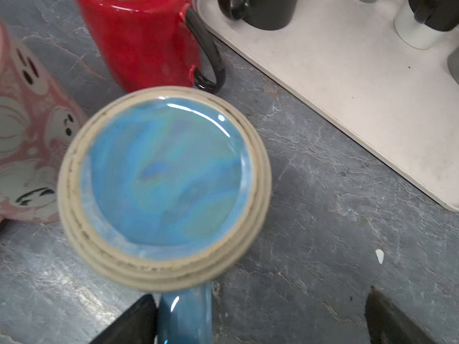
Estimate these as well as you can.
if the hand moves 60 centimetres straight ahead, does it still fall short of the beige tray near (x=381, y=87) -> no
You're trying to reach the beige tray near (x=381, y=87). Move left or right? -> right
Sideways move to line up with the pink mug near (x=6, y=119), please. -> 11.0 centimetres to the left
Check whether the red mug near (x=145, y=24) sits less than 10 centimetres away from the jaw tips. -> no
How much should the end effector move right or left, up or down, and forward or back to get to the blue-glazed mug near (x=165, y=185)? -> 3.8 centimetres to the left, 4.7 centimetres up, 1.6 centimetres forward
What's the approach-axis offset to the pink mug near (x=6, y=119) from the fingertips? -> 3.4 centimetres
